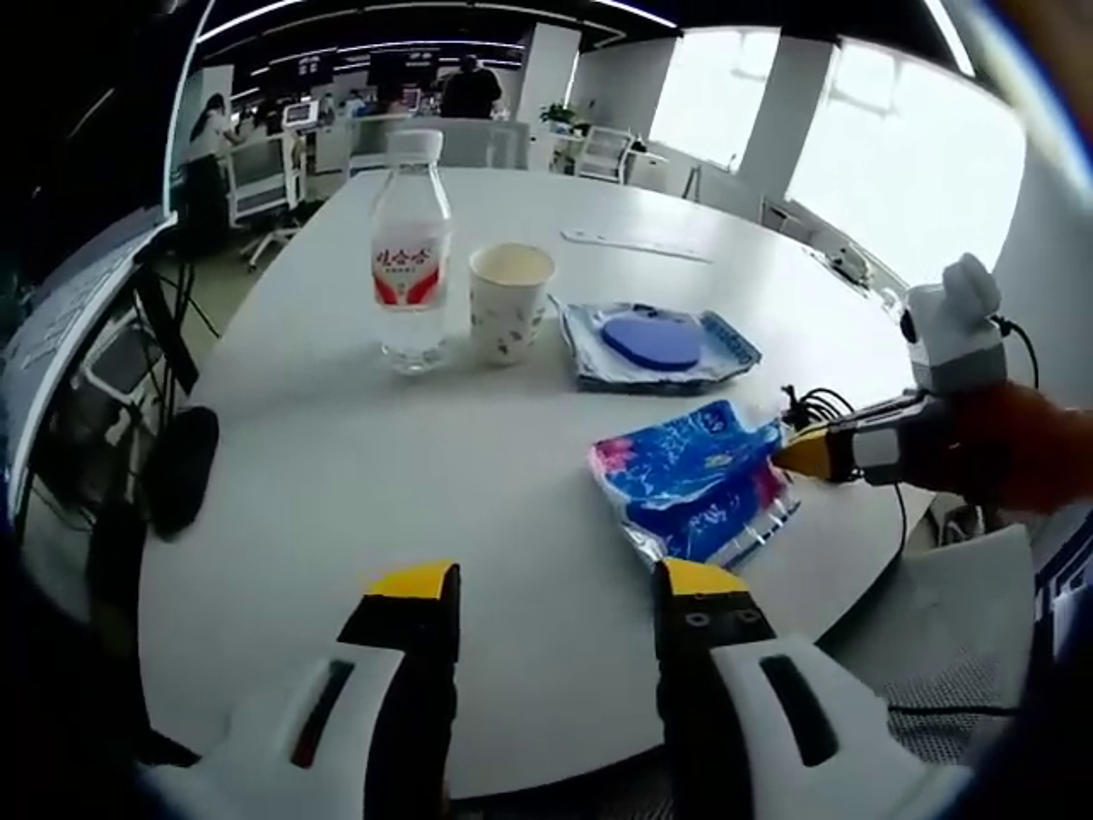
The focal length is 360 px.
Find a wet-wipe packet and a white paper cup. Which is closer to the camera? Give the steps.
Wet-wipe packet: at (692, 486), depth ≈ 20.1 cm
White paper cup: at (509, 274), depth ≈ 28.2 cm
Depths: 20.1 < 28.2
Answer: wet-wipe packet
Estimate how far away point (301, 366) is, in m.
0.24
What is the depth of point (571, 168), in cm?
288.7
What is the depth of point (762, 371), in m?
0.37
